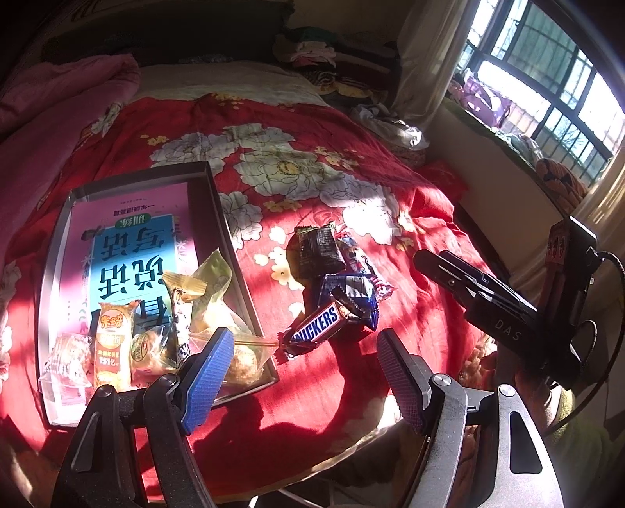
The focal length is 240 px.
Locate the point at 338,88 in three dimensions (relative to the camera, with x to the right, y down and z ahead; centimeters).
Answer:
(21.0, -121.1, 129.9)

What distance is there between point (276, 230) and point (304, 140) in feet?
0.951

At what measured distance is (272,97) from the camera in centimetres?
68.0

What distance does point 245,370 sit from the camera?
15.4 centimetres

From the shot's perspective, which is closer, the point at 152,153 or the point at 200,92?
the point at 152,153

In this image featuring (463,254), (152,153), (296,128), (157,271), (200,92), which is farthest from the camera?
(200,92)

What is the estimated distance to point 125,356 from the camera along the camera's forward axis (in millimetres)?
144

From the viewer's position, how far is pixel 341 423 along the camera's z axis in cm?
18.8

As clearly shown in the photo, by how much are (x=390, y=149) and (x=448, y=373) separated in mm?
1345

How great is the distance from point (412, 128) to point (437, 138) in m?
0.369

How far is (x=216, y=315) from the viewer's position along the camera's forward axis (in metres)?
0.186

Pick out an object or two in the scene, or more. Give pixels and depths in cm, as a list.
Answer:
- bed [297, 172]: 37.7 cm
- tray [218, 219]: 26.9 cm

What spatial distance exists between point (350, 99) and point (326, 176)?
1444 mm

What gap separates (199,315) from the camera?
179 millimetres

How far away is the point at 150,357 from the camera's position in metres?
0.143

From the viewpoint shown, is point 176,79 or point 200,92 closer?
point 200,92

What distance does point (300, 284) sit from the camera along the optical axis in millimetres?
261

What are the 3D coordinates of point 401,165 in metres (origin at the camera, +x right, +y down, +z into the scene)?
(0.231, -0.253, 0.527)
